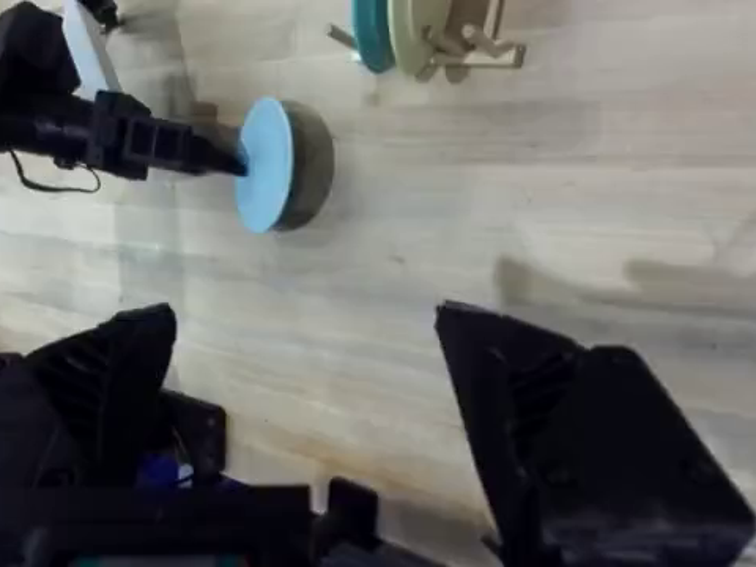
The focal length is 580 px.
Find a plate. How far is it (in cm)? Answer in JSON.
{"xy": [262, 163], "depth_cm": 50.0}
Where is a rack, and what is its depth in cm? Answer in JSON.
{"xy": [440, 32], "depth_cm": 37.7}
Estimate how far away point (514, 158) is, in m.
0.400
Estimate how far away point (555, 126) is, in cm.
38.3
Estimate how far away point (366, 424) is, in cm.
48.8
